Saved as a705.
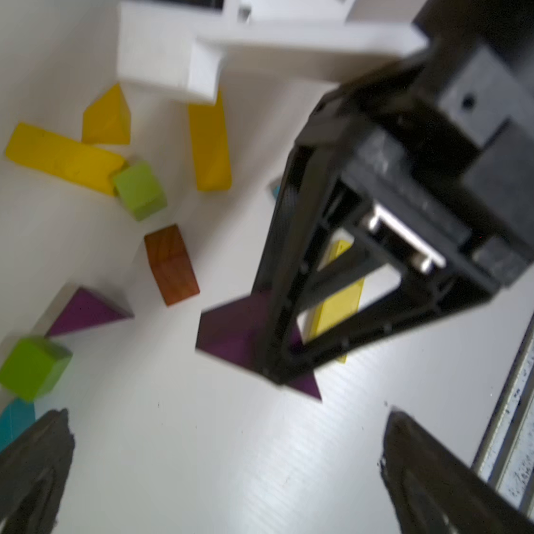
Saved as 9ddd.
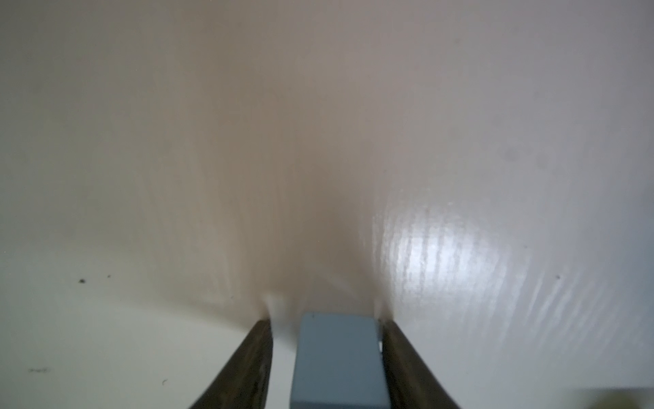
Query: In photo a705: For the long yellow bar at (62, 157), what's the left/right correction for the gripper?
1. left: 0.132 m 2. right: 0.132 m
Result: 1
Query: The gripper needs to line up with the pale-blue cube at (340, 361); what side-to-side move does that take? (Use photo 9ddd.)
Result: Right: 0.005 m
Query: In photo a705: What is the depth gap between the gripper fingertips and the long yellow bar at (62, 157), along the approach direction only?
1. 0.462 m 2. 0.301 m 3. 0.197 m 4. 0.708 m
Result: 3
